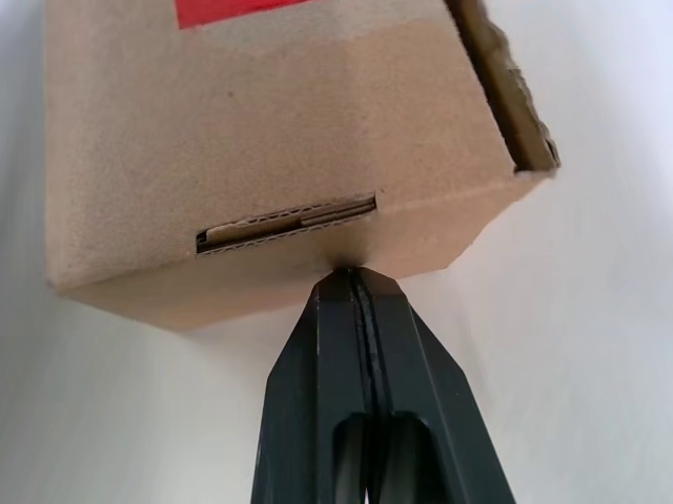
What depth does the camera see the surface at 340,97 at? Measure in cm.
The camera is 7.8 centimetres from the surface at 340,97.
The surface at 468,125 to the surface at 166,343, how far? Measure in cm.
Roughly 9.2 centimetres in a straight line.
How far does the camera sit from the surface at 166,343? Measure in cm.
I'd estimate 11.2 centimetres.
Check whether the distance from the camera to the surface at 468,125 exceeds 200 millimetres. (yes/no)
no
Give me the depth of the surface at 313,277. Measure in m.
Looks like 0.098 metres.
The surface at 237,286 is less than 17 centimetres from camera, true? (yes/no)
yes
